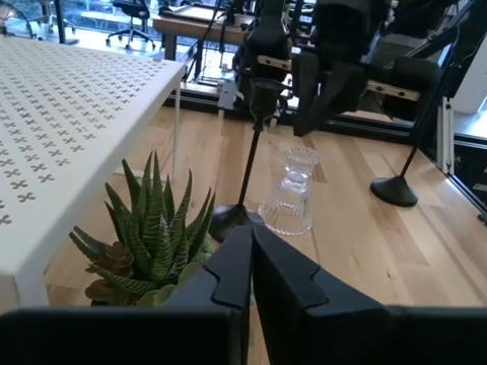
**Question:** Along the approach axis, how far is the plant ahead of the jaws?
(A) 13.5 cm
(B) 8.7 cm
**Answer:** (B)

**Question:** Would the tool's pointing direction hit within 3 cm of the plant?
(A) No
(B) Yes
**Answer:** (A)

